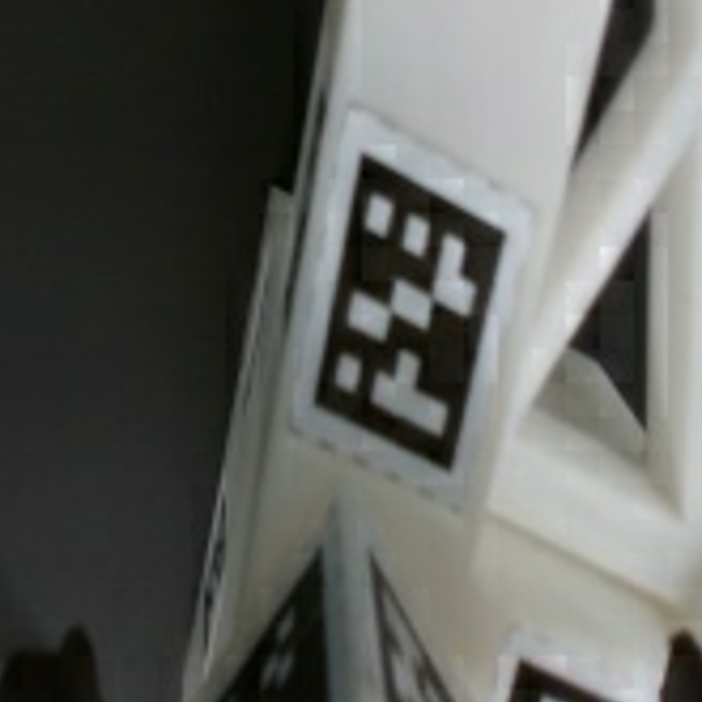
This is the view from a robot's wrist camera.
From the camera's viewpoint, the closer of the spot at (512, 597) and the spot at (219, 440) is the spot at (512, 597).
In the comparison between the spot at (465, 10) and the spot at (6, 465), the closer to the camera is the spot at (465, 10).
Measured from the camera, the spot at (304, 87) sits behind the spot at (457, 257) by 9 centimetres.
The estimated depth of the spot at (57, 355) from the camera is 19 centimetres.
